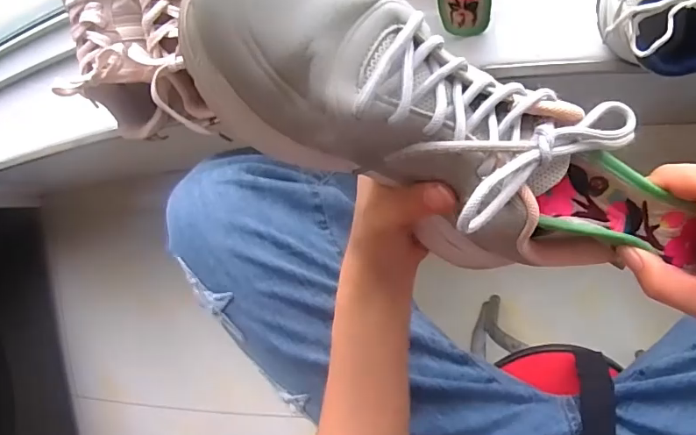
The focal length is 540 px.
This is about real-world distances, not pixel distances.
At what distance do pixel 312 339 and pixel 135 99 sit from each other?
278mm

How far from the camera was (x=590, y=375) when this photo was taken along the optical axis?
1.455 ft

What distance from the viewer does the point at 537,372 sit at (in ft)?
1.80

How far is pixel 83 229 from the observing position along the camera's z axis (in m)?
1.07

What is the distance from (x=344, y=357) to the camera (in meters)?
0.34

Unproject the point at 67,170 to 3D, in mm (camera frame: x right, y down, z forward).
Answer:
(-629, -107, 1072)

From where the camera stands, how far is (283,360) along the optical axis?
0.42 m

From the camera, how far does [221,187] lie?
1.387ft

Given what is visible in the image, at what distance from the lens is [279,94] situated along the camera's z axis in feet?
0.68

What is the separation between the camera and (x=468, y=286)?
2.546ft

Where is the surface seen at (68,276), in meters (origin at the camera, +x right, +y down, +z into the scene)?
(-0.628, 0.116, 1.074)

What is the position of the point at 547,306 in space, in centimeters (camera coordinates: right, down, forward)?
(31.2, 14.1, 79.9)

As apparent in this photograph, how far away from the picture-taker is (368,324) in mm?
330
